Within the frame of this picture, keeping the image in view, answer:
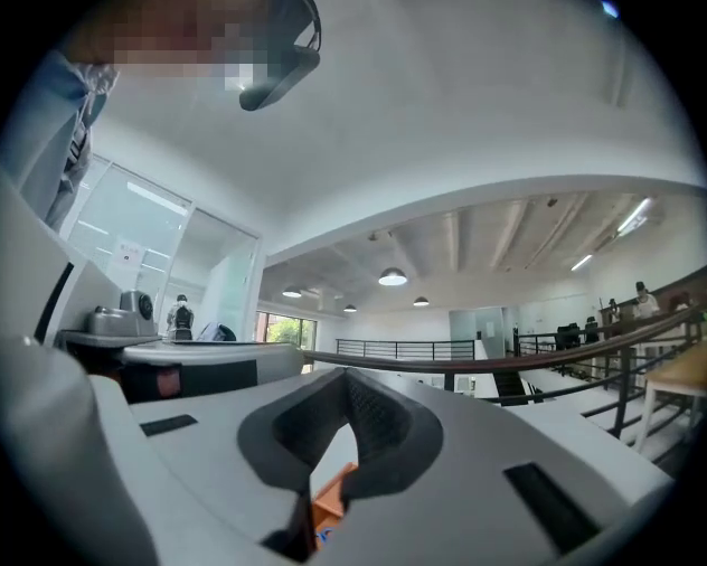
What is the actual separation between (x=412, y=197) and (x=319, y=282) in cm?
551.0

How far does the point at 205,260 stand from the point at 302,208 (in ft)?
4.467

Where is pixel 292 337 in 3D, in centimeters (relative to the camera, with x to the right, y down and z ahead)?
(-251.7, 224.5, 656.5)

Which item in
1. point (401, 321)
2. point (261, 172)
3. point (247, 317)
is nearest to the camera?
point (247, 317)

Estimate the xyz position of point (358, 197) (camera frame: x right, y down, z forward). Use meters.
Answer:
(0.052, -0.847, 1.571)

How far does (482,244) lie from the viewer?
4077 mm

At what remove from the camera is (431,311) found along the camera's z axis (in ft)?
19.885

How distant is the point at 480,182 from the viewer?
0.966 m

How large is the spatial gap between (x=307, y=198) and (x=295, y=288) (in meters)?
2.721

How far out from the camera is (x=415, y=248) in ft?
15.338

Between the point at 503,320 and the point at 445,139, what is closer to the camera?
the point at 445,139

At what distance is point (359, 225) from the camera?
153.3 centimetres

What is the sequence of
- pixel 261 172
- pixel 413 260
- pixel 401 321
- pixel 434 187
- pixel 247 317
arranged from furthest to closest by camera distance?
pixel 401 321 → pixel 413 260 → pixel 261 172 → pixel 247 317 → pixel 434 187

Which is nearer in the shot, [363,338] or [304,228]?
[304,228]

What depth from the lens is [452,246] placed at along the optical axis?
4.334 meters

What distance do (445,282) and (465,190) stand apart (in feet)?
18.677

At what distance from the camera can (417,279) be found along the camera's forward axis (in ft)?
21.430

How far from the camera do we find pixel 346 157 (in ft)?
6.318

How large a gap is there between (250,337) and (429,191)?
2360 millimetres

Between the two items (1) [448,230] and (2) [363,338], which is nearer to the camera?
(1) [448,230]

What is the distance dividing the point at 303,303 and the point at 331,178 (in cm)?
485.1

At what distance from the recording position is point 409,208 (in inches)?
50.54

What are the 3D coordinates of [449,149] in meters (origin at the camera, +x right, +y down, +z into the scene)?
(0.857, -1.196, 1.170)
